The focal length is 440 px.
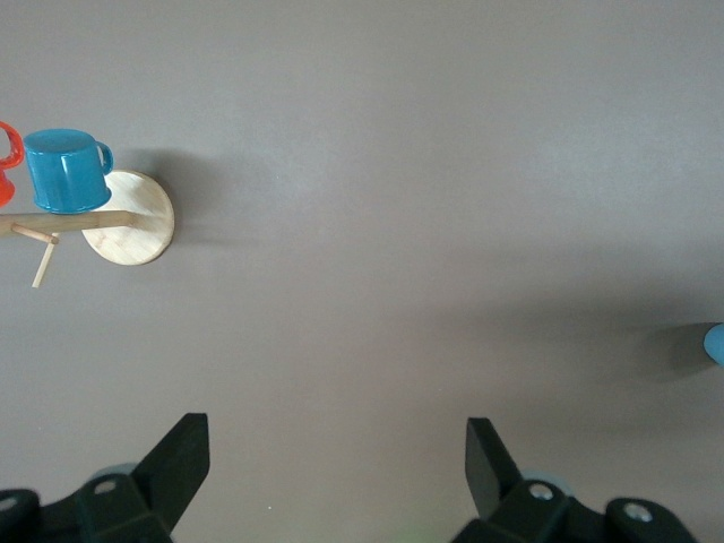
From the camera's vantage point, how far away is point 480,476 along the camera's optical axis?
13.4 centimetres

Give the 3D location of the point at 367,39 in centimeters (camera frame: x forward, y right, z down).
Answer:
(56.3, 0.2, -30.7)

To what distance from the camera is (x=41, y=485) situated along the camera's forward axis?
686 mm

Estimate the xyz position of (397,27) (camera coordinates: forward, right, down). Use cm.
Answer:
(55.9, 4.1, -31.9)

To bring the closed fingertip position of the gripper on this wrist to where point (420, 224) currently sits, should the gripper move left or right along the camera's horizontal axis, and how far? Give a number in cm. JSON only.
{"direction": "right", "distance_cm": 8.5}

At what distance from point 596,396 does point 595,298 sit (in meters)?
0.15

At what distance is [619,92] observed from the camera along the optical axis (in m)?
0.56

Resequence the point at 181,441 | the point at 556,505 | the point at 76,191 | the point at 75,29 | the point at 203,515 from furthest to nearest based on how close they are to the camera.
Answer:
the point at 203,515, the point at 75,29, the point at 76,191, the point at 181,441, the point at 556,505

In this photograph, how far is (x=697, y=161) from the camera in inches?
22.63

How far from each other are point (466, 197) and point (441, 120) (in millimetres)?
106

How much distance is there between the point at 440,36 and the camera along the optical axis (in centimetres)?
56.0

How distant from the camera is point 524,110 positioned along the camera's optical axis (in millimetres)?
571

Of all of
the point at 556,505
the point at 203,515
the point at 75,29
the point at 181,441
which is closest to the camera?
the point at 556,505

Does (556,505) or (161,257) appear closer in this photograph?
(556,505)

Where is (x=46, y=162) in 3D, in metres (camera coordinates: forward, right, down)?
(0.439, -0.322, -0.115)

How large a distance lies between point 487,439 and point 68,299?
0.69 m

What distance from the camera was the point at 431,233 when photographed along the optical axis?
0.60 metres

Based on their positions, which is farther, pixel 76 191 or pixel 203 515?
pixel 203 515

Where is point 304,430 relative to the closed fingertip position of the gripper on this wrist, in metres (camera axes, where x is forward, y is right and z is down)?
(0.492, -0.081, 0.169)

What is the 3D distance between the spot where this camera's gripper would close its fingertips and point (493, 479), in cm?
6.6

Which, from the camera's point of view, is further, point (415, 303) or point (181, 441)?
point (415, 303)

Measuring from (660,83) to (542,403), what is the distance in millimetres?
458

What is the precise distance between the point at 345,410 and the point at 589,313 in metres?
0.38

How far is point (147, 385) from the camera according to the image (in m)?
0.65

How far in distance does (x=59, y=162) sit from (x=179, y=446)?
17.29 inches

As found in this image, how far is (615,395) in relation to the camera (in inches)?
24.87

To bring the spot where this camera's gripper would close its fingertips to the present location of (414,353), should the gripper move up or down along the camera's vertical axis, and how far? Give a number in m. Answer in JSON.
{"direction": "down", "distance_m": 0.049}
